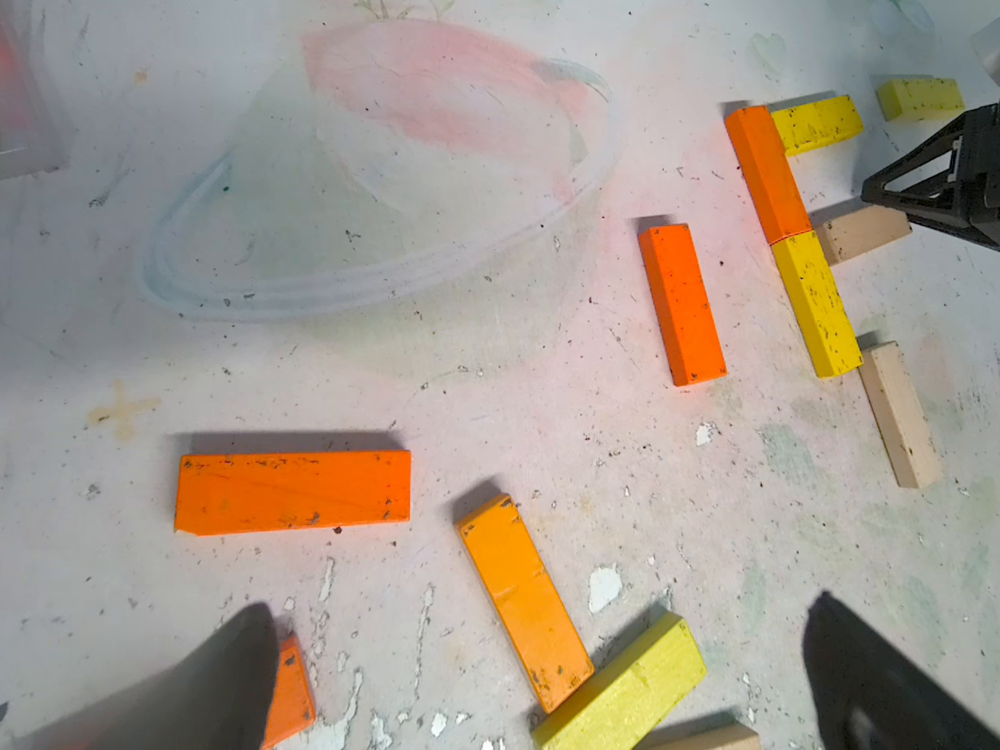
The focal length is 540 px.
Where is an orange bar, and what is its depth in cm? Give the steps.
Location: (549, 644)
Edges: (500, 616), (555, 589)
Apparent size = √((555 - 500)² + (616 - 589)²) = 61 px
Real size ≈ 2.7 cm
Distance from the camera = focal length × real size / apparent size = 540 × 2.7 / 61 = 23.9 cm
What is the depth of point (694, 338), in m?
0.309
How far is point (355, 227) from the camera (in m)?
0.267
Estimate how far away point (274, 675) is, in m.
0.092
